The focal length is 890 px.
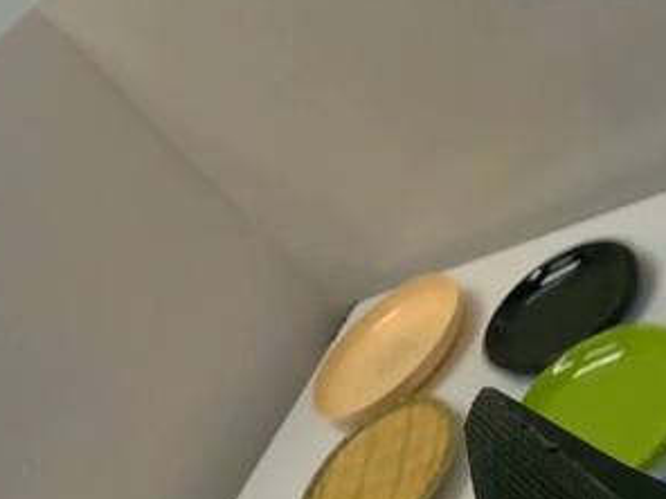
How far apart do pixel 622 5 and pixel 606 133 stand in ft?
0.421

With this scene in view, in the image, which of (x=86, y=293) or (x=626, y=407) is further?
(x=86, y=293)

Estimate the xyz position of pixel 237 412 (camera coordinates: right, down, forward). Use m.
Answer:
(-0.117, 0.198, 1.060)

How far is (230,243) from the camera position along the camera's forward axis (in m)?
1.126

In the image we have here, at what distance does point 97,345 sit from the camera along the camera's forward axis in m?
0.979

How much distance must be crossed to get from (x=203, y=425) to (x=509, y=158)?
460mm

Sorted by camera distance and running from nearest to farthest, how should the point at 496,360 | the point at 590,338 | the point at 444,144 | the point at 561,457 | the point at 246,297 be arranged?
the point at 561,457, the point at 590,338, the point at 496,360, the point at 444,144, the point at 246,297

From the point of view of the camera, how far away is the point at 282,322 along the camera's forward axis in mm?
1138

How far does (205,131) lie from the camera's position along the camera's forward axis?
1.069m

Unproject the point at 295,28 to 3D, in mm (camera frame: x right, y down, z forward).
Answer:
(-39, -222, 899)

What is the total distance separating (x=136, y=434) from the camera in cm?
97.5

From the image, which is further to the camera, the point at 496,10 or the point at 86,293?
the point at 86,293

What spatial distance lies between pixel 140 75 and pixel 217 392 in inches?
15.43

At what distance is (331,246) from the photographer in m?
1.116

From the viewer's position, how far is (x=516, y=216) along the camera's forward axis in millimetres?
948

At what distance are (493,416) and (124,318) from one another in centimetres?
91.4

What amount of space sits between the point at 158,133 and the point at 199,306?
0.745 ft

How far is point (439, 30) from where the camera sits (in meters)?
0.829

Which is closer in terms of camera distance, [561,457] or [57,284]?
[561,457]

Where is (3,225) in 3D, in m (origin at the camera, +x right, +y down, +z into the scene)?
(-0.368, -0.027, 0.955)

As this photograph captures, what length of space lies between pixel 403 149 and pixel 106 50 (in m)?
0.383

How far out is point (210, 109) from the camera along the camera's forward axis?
1040 mm

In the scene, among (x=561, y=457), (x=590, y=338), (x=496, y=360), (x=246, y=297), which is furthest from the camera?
(x=246, y=297)
